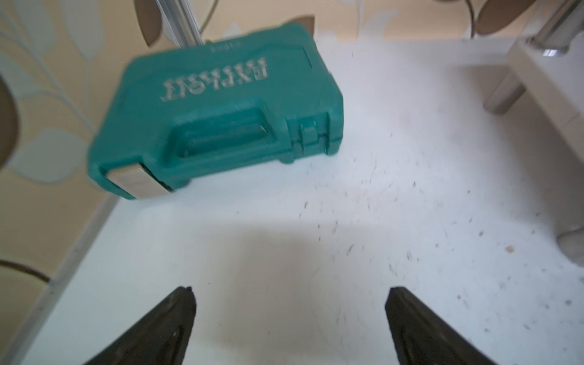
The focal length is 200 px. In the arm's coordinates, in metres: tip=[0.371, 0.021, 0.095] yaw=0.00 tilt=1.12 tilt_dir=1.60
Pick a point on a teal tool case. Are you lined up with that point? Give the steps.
Teal tool case: at (234, 103)
Going straight down, the gripper lands at: (298, 316)
Error right in the picture: about -0.055 m
Error up in the picture: about 0.161 m
Picture right, in the arm's axes = (cos(yaw), sin(yaw)) = (cos(0.00), sin(0.00)) = (1.000, 0.000)
Picture up, in the arm's axes = (-sin(yaw), cos(yaw)) = (0.000, 1.000)
Move = error right * picture right + error up * picture up = -0.055 * (1.000, 0.000) + 0.161 * (0.000, 1.000) = (-0.055, 0.161) m
Target = tip + move = (0.371, 0.021) + (-0.055, 0.161) = (0.316, 0.182) m
Distance to move = sqrt((-0.055)^2 + 0.161^2) = 0.170 m
Lined up (within 0.02 m)? 0.170 >= 0.02, so no
